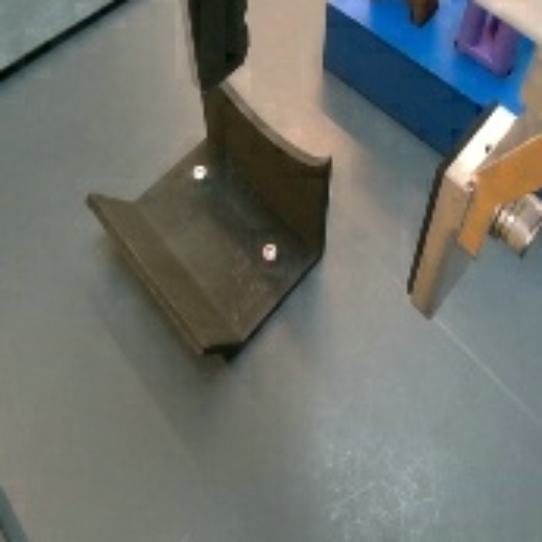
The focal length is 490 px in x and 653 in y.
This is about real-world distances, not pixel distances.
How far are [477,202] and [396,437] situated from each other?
20.5 centimetres

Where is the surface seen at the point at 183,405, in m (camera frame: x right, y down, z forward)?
(-0.053, 0.062, 0.302)

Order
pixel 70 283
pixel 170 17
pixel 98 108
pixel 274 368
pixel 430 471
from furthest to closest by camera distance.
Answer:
1. pixel 170 17
2. pixel 98 108
3. pixel 70 283
4. pixel 274 368
5. pixel 430 471

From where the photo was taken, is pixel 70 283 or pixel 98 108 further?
pixel 98 108

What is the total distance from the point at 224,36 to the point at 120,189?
0.811 ft

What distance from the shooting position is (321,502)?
0.276 m

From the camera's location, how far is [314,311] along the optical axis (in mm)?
326

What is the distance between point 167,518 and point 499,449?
194mm

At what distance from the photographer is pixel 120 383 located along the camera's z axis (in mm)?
310

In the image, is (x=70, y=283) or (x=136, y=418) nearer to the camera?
(x=136, y=418)

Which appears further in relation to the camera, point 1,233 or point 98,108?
point 98,108

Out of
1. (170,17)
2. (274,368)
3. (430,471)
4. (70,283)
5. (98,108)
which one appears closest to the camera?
(430,471)

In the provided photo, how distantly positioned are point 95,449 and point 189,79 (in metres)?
0.242

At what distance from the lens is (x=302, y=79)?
0.418 meters

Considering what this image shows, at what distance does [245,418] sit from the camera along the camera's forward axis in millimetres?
298

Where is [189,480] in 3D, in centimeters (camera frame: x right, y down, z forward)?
(-4.6, 9.0, 28.4)

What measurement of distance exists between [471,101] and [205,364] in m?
0.228

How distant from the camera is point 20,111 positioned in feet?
1.353

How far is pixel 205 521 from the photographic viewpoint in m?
0.274

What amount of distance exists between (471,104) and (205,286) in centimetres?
20.9

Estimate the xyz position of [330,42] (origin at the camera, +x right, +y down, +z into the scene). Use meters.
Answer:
(0.050, -0.144, 0.405)

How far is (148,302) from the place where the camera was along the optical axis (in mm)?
333

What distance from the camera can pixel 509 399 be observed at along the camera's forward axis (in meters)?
0.296
